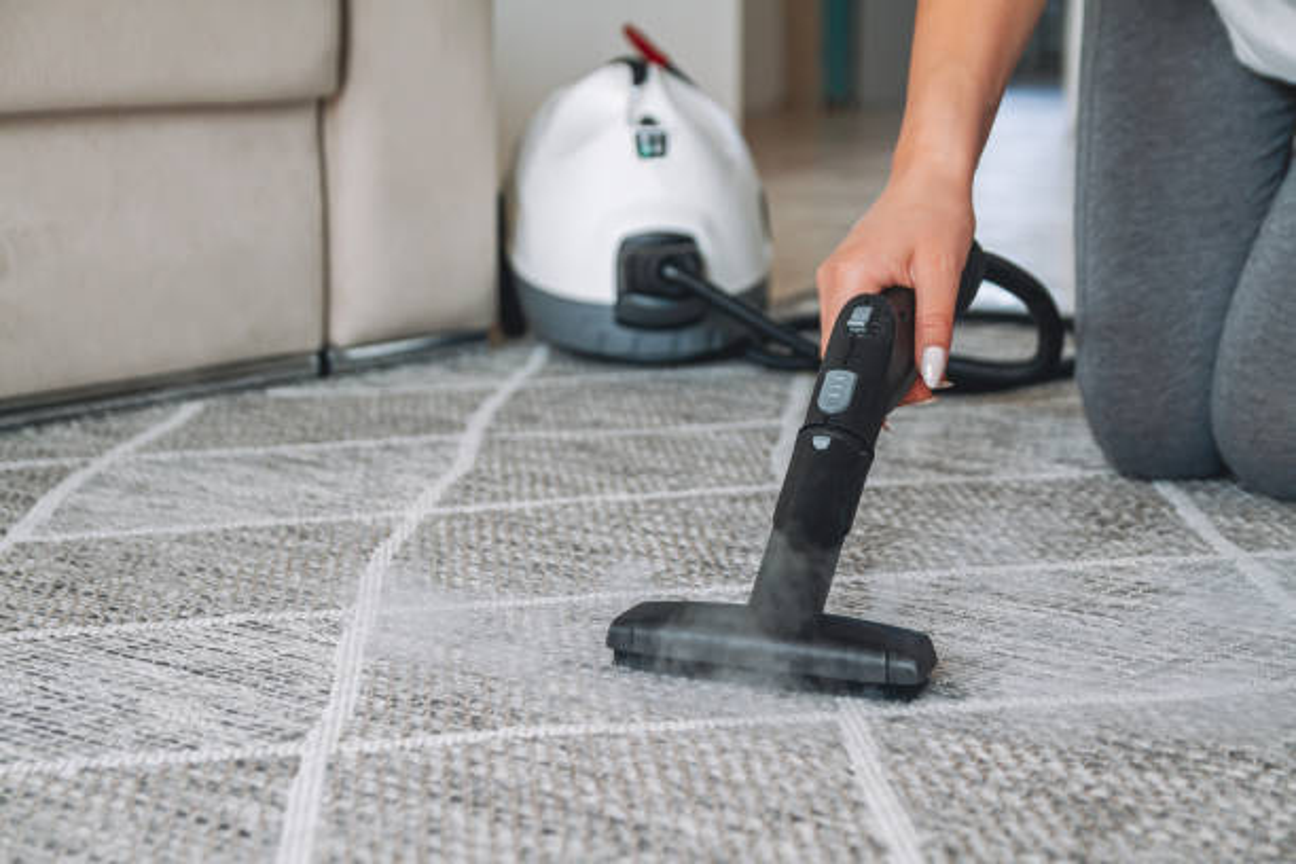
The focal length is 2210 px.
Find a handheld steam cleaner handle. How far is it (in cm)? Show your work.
Position in the image: (835, 458)
Endpoints: (776, 632), (894, 289)
Size in the image = sqrt((894 - 776)^2 + (632 - 289)^2) = 363 px
Actual size ≈ 26.4 cm
Depth = focal length * actual size / size in the image = 2210 * 26.4 / 363 = 160.7 cm
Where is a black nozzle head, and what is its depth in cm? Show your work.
Position in the image: (769, 653)
Endpoints: (608, 632), (934, 666)
Size in the image = sqrt((934 - 608)^2 + (666 - 632)^2) = 328 px
Actual size ≈ 24.3 cm
Depth = focal length * actual size / size in the image = 2210 * 24.3 / 328 = 163.7 cm
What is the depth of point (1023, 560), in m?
1.975
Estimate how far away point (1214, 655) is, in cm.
174.5
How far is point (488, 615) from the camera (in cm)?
185.3
